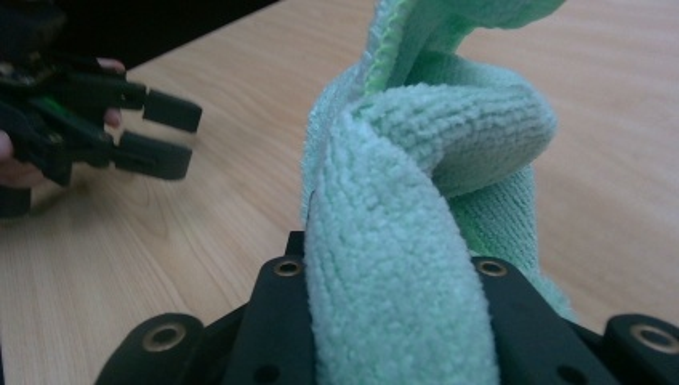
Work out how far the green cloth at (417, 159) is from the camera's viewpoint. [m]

0.078 metres

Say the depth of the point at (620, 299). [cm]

15.5 centimetres

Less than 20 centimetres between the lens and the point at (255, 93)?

No

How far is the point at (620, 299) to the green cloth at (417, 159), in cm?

14.4 centimetres

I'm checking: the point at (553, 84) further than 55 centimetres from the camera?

No

